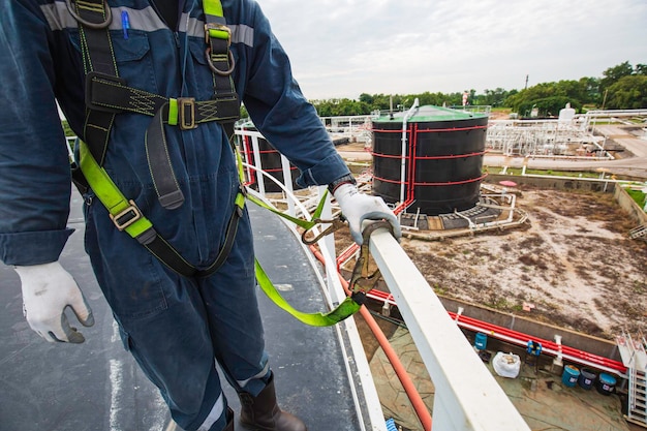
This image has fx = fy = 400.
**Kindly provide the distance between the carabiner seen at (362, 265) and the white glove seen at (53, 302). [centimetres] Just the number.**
64.6

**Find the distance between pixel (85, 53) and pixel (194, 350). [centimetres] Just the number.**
69.6

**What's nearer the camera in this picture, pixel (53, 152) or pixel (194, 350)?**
pixel (53, 152)

